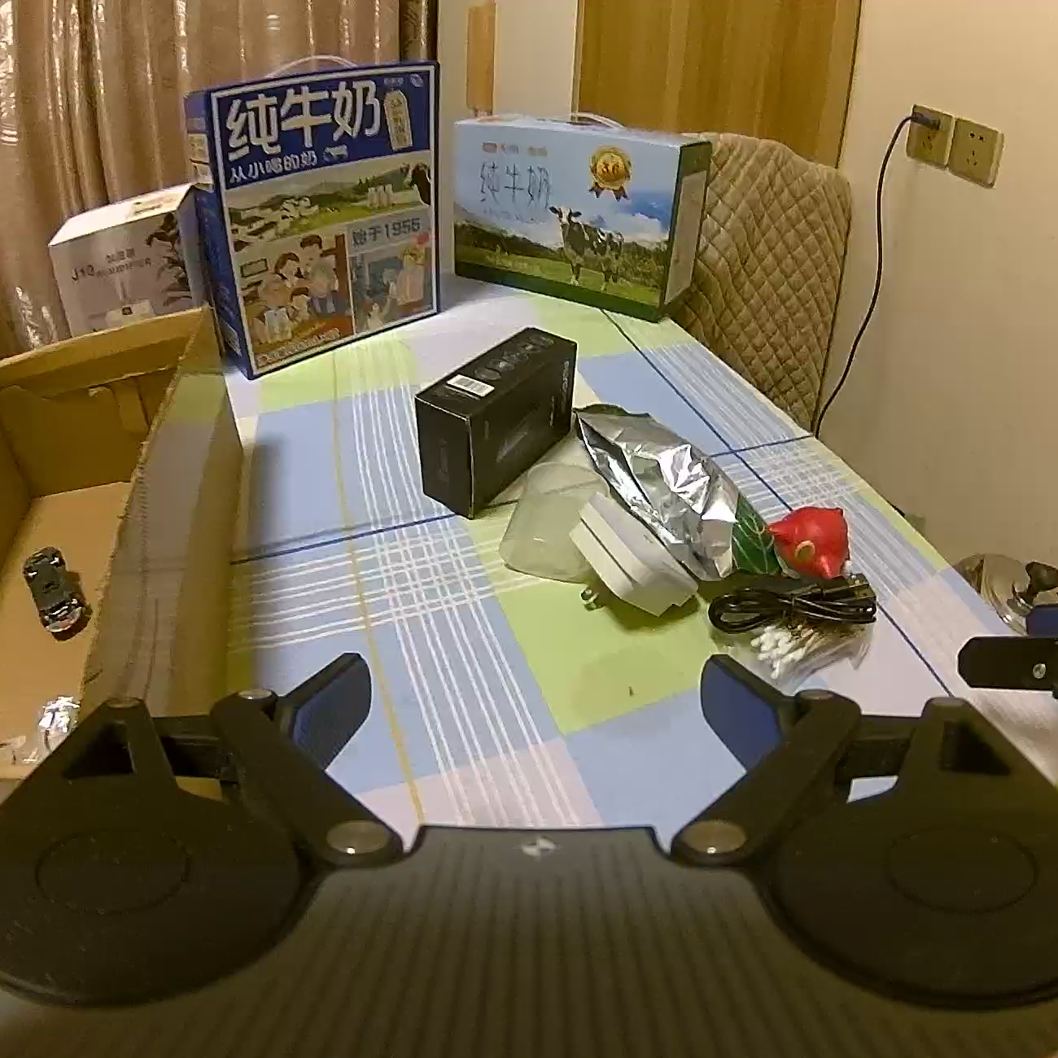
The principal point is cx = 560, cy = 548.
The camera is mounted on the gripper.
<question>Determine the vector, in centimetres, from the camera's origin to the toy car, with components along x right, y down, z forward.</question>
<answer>(-29.9, 6.1, 29.2)</answer>
